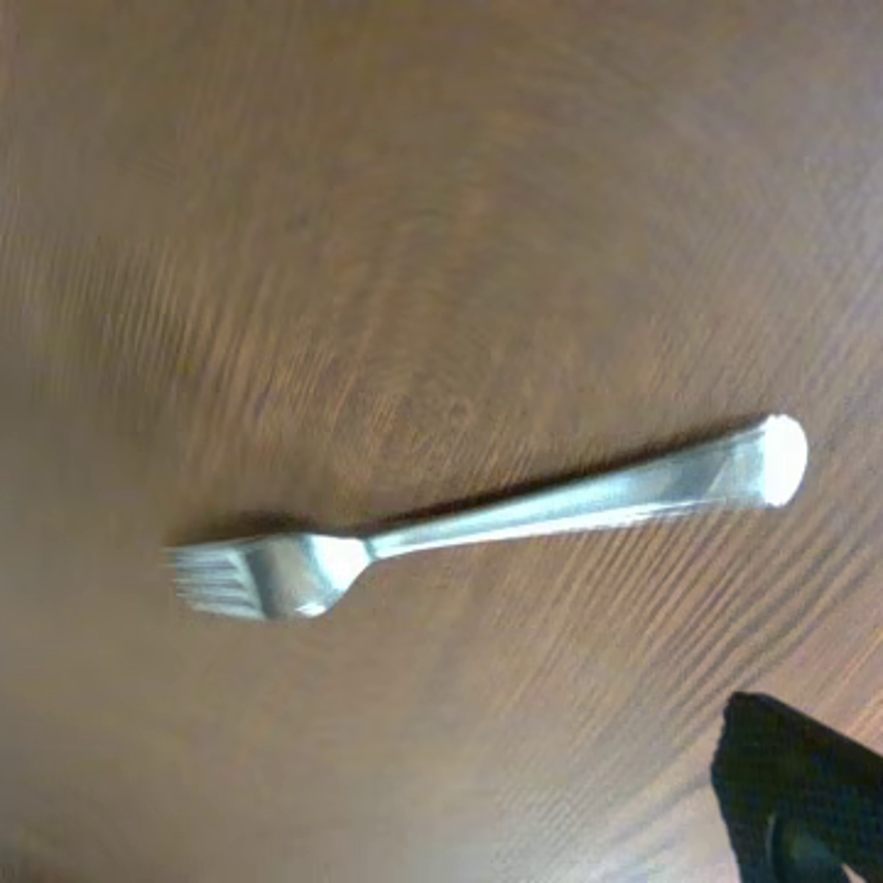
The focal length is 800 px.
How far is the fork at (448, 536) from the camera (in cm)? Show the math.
True size ≈ 18.9 cm
Edge pixels: (182, 596), (804, 458)
Size in pixels = √((804 − 182)² + (596 − 458)²) = 637 px
Depth = focal length × true size ÷ size in pixels = 800 × 18.9 ÷ 637 = 23.7 cm
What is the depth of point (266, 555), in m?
0.253
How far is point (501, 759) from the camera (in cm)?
25.5
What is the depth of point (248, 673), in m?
0.271
